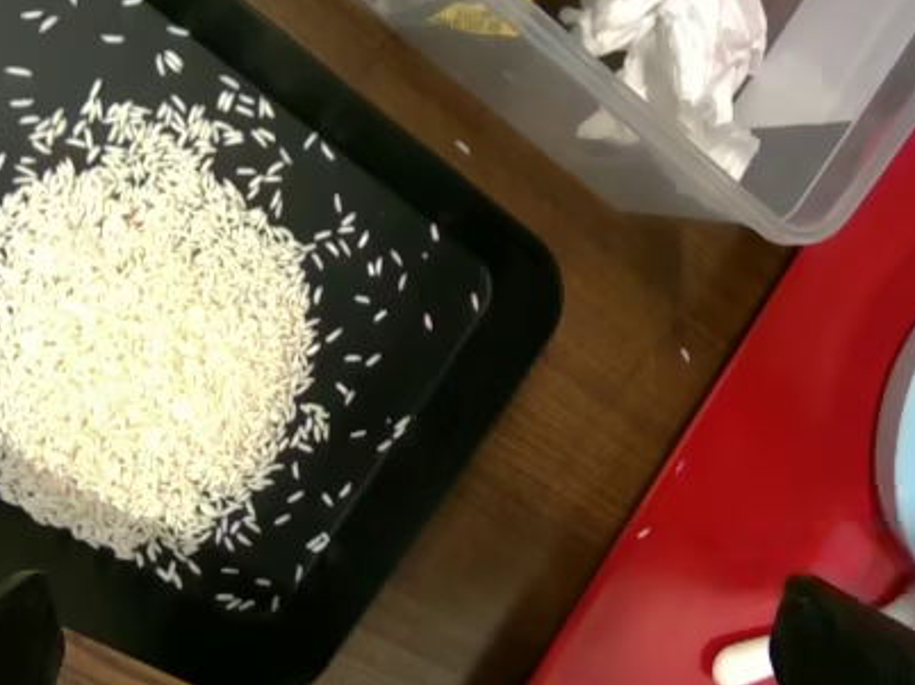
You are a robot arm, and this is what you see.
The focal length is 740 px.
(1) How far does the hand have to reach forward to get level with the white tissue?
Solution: Looks like 7.4 inches.
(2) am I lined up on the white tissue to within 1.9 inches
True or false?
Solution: false
